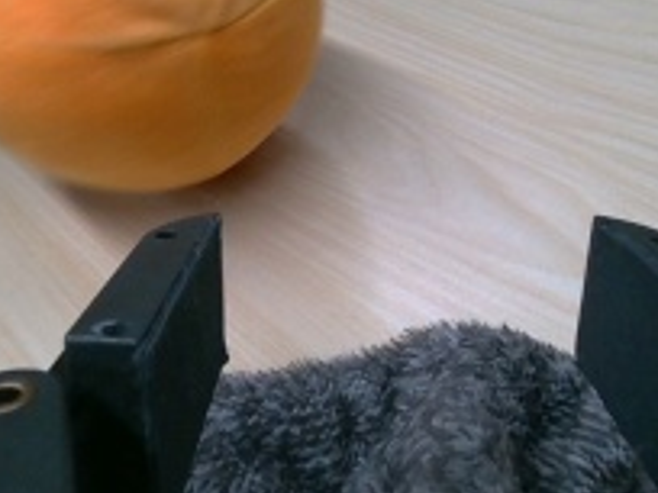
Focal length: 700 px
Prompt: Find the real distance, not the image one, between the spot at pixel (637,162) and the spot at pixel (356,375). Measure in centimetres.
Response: roughly 13 cm

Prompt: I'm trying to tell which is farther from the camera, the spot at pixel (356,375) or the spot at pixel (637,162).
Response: the spot at pixel (637,162)

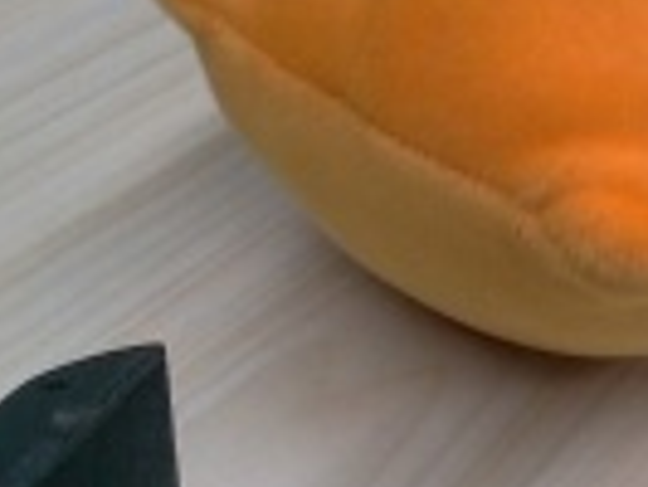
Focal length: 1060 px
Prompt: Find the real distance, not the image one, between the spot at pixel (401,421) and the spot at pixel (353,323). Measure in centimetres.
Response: roughly 3 cm

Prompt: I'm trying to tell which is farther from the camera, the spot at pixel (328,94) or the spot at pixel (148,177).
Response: the spot at pixel (148,177)

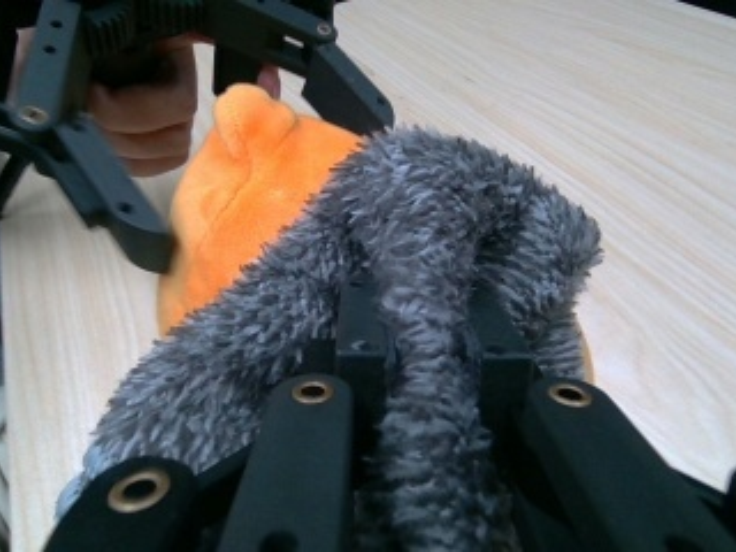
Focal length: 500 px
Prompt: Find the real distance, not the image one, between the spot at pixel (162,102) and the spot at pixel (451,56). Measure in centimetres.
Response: roughly 30 cm

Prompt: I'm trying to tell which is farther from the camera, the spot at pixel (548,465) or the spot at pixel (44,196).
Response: the spot at pixel (44,196)

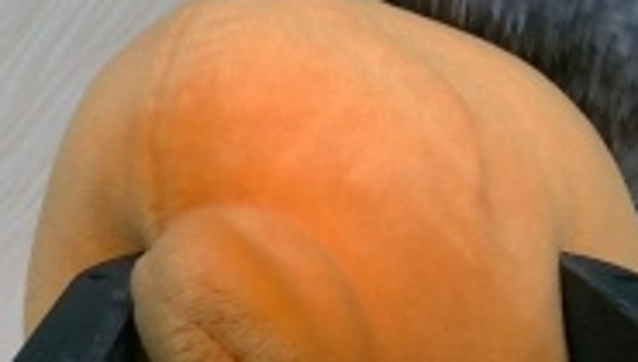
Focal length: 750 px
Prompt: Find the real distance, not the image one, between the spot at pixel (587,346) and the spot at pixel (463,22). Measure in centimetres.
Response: roughly 9 cm

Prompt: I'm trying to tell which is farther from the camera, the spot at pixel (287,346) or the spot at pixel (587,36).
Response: the spot at pixel (587,36)

